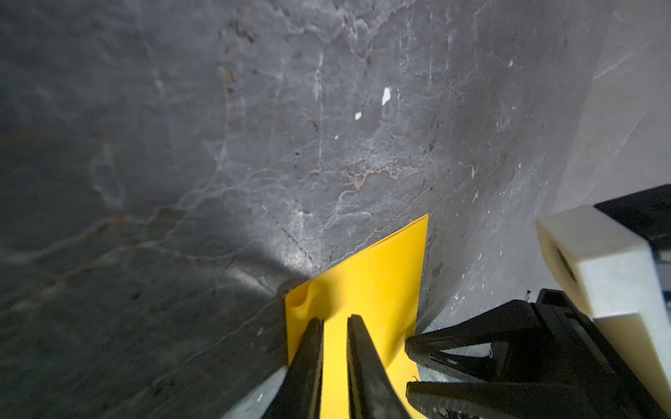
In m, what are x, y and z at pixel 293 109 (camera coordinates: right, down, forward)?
(-0.012, -0.024, 0.067)

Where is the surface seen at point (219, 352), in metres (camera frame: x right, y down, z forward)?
(-0.034, 0.043, 0.070)

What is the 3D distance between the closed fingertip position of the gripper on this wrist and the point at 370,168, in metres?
0.064

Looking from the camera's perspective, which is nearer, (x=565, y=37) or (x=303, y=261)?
(x=303, y=261)

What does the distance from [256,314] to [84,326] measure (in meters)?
0.039

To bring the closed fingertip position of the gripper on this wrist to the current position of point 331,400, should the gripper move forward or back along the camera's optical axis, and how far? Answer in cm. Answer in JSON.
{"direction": "forward", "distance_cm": 2.0}

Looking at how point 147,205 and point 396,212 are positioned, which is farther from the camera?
point 396,212

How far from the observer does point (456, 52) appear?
0.378 ft

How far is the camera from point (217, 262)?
6.3cm

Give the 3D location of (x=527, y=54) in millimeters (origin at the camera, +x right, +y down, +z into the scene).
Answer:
(149, -104, 180)

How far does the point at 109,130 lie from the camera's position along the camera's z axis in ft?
0.145

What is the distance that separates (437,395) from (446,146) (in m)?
0.126

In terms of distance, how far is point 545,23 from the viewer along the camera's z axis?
0.192 meters

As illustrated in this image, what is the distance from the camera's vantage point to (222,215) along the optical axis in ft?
0.201

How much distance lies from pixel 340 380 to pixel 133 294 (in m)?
0.100

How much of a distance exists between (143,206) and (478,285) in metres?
0.295

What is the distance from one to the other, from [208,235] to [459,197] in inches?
6.09

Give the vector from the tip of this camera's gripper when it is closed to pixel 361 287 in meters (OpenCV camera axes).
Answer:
(0.013, -0.013, 0.014)

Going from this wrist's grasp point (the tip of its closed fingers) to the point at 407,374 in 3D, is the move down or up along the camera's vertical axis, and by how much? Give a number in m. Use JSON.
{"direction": "down", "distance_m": 0.070}

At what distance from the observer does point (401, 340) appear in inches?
6.02

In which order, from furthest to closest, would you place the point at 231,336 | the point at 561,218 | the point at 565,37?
the point at 565,37, the point at 561,218, the point at 231,336

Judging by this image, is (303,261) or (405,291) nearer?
(303,261)

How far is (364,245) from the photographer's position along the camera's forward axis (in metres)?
0.104

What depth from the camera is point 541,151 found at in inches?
11.71

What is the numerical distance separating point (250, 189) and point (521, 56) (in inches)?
8.63

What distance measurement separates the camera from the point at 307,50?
6.6 centimetres

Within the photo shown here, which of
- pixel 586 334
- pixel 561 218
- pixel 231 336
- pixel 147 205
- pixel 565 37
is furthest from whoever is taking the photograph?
pixel 565 37
